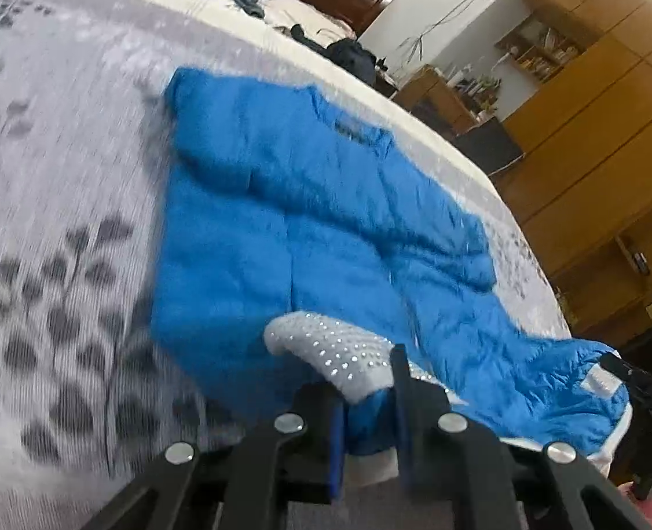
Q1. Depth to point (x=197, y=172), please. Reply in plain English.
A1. It's about 0.257 m away.

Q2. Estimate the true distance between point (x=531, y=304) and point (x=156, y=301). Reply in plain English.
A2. Roughly 0.710 m.

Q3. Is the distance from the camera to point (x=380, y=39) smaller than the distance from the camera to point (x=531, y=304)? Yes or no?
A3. no

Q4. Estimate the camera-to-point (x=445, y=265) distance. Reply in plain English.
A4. Somewhere near 0.420 m.

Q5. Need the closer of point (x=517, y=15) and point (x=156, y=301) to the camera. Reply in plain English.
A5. Point (x=156, y=301), I think.

